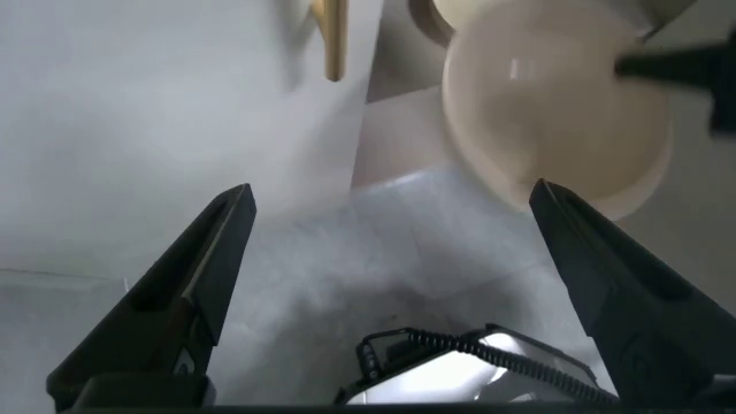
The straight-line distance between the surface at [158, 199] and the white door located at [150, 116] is 149 mm.
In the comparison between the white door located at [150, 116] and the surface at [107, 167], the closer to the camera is the white door located at [150, 116].
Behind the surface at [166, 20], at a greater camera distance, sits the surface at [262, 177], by 236 mm.
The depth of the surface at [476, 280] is 752 mm.
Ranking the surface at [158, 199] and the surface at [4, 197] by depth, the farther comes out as the surface at [158, 199].
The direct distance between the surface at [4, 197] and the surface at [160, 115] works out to 132 mm.
